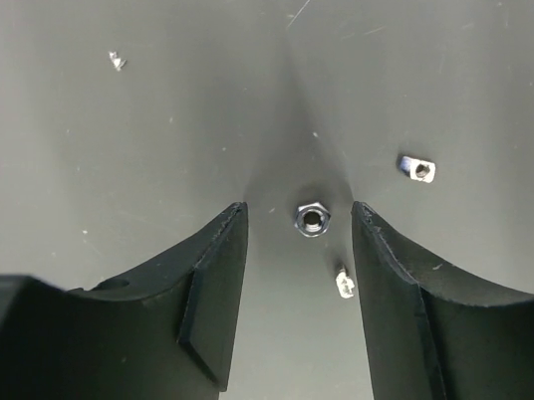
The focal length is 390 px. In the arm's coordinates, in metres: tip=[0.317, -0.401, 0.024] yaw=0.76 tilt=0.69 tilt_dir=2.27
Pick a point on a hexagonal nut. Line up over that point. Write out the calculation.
Hexagonal nut: at (312, 216)
Going straight down, the gripper lands at: (298, 207)
Offset right in the image ≈ 0.006 m
Offset up in the image ≈ -0.003 m
Image right, in the arm's axes = (cos(yaw), sin(yaw)) = (cos(0.76), sin(0.76)) = (0.725, 0.689)
Image up, in the arm's axes = (-sin(yaw), cos(yaw)) = (-0.689, 0.725)
Move = offset right × image right + offset up × image up = 0.006 × (0.725, 0.689) + (-0.003) × (-0.689, 0.725) = (0.006, 0.002) m
Target = tip + move = (0.317, -0.401) + (0.006, 0.002) = (0.323, -0.399) m
Distance to move = √(0.006² + 0.002²) = 0.006 m
Lined up already (within 0.02 m)? 0.006 < 0.02, so yes
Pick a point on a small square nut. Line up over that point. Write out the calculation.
Small square nut: at (420, 170)
Going straight down, the gripper lands at: (298, 207)
Offset right in the image ≈ 0.048 m
Offset up in the image ≈ 0.015 m
Image right, in the arm's axes = (cos(yaw), sin(yaw)) = (cos(0.76), sin(0.76)) = (0.725, 0.689)
Image up, in the arm's axes = (-sin(yaw), cos(yaw)) = (-0.689, 0.725)
Move = offset right × image right + offset up × image up = 0.048 × (0.725, 0.689) + 0.015 × (-0.689, 0.725) = (0.024, 0.044) m
Target = tip + move = (0.317, -0.401) + (0.024, 0.044) = (0.341, -0.357) m
Distance to move = √(0.024² + 0.044²) = 0.050 m
Lined up already (within 0.02 m)? 0.050 ≥ 0.02, so no
